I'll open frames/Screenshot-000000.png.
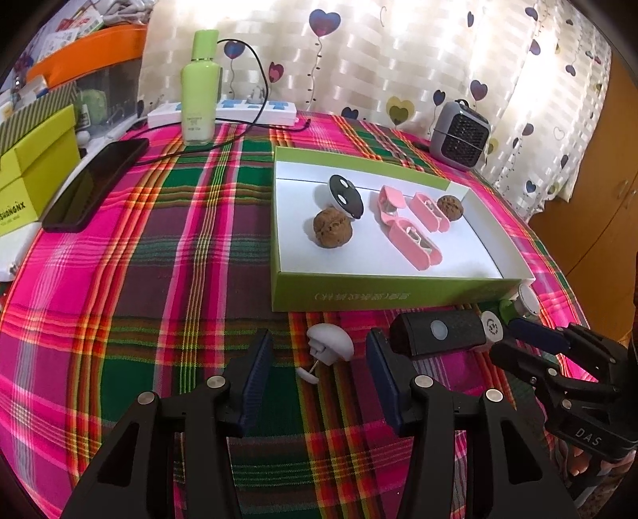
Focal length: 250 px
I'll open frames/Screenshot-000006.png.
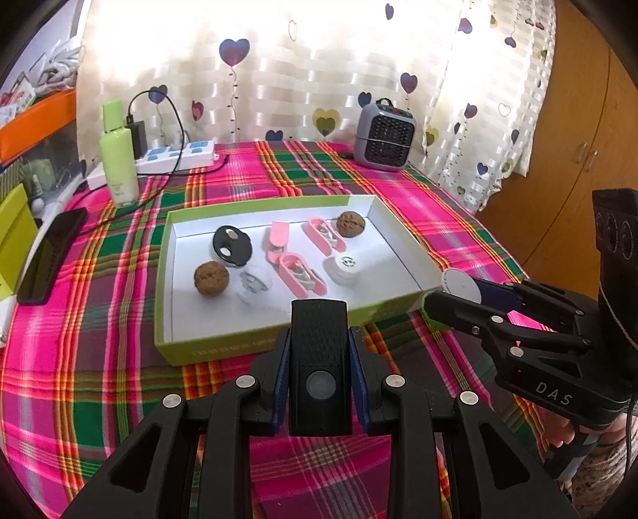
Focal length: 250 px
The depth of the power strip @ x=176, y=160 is 326 millimeters.
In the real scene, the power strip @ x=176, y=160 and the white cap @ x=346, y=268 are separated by 335 millimeters, point to point.
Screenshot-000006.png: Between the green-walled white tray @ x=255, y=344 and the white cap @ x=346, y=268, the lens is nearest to the green-walled white tray.
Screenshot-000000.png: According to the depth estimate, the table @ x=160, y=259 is 143 millimeters from the camera.
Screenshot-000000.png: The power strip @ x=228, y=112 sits 305 millimeters from the camera.
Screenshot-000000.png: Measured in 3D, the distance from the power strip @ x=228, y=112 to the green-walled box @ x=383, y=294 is 357 millimeters.
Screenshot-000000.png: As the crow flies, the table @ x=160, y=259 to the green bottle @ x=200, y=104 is 203 millimeters.
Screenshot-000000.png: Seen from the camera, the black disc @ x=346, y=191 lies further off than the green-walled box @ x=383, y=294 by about 65 millimeters.
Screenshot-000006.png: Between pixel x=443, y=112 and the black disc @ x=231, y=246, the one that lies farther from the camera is pixel x=443, y=112.
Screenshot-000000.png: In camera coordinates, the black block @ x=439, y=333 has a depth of 127 millimeters.
